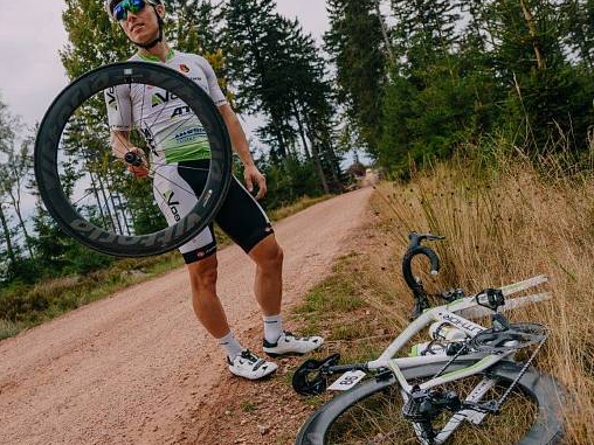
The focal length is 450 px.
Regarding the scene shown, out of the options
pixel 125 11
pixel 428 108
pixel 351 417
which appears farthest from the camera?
pixel 428 108

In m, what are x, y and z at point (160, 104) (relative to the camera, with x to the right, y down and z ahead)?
(-0.81, -0.70, 2.66)

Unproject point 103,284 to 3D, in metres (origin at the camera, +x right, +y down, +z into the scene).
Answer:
(-4.52, 1.44, 10.34)

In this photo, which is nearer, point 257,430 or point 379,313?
point 257,430

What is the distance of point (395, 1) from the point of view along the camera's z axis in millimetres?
27457

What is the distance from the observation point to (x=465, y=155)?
6.85m

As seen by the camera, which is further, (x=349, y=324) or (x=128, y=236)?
(x=349, y=324)

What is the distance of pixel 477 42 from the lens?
9.40m

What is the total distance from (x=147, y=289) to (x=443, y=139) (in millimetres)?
7375

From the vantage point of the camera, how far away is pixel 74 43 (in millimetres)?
14305

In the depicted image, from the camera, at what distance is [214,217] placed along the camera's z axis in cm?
261

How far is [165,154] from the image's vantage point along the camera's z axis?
269cm

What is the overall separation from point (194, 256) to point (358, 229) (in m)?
5.88

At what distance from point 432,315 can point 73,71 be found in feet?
50.2

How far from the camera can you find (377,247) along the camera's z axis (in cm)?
548

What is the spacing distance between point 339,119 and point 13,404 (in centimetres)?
3951

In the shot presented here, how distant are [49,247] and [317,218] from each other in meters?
11.9

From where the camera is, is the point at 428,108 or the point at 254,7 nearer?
the point at 428,108

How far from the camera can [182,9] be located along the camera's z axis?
29431 mm

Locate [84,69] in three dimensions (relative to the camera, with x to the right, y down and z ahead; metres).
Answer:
(-6.57, -4.72, 13.79)

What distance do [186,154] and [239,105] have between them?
27957mm

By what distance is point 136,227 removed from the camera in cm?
1513

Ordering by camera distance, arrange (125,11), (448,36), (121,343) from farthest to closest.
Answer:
(448,36) > (121,343) > (125,11)
